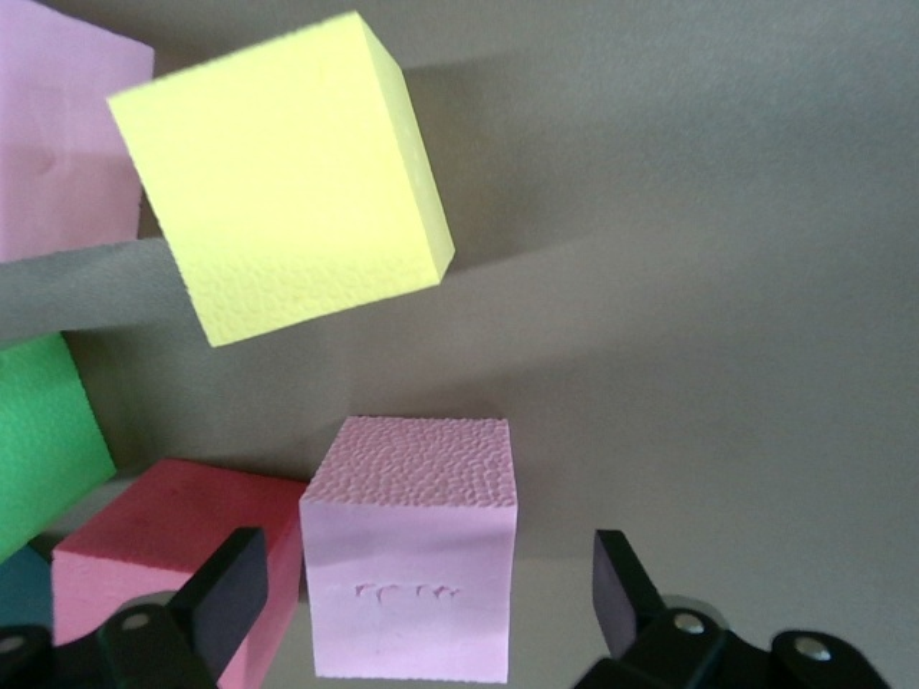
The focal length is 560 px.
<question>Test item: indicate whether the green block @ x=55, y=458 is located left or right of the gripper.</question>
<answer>Relative to the end effector, the green block @ x=55, y=458 falls on the left.</answer>
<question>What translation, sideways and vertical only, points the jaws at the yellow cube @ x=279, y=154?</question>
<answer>In its own frame, the gripper should go toward the yellow cube @ x=279, y=154 by 1.2 inches to the left and 4.3 inches up.</answer>
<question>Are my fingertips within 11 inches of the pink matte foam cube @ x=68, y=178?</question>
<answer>yes</answer>
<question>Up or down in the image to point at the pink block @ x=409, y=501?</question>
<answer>Judging by the wrist camera, the tool tip reaches alignment with the pink block @ x=409, y=501 by moving up.</answer>
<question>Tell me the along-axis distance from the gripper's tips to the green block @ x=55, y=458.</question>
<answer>Ignoring sideways offset, the green block @ x=55, y=458 is ahead of the fingertips along the gripper's axis by 1.2 inches.</answer>
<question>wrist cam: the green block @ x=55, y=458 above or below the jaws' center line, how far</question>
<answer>In the gripper's frame, the green block @ x=55, y=458's up/down displacement from the approach line is 0.9 inches up.</answer>
